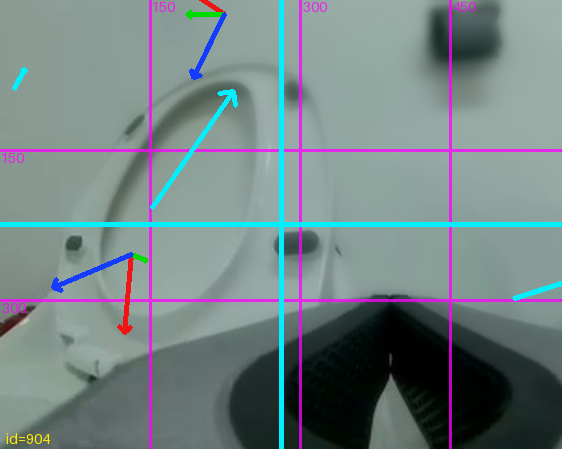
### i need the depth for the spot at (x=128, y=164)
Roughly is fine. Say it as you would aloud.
Three hundred ninety-nine millimetres

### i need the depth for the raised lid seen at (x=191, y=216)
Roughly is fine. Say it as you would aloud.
Three hundred fifty-four millimetres

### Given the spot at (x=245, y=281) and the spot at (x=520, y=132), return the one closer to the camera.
The spot at (x=245, y=281)

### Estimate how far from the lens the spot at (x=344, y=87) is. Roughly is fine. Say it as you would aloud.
Six hundred forty-seven millimetres

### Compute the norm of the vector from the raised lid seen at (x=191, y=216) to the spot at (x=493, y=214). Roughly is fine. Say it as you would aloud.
Five hundred forty-five millimetres

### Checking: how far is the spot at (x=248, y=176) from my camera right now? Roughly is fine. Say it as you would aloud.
Three hundred twenty-nine millimetres

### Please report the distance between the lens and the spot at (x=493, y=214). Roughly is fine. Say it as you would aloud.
Four hundred sixty-four millimetres

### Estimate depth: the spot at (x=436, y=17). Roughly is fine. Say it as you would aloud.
Four hundred sixty-eight millimetres

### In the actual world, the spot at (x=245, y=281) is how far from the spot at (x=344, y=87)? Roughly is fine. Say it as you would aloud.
Five hundred eighty-five millimetres

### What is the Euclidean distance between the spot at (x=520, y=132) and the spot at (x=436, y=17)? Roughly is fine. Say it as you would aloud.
Three hundred fifty-two millimetres

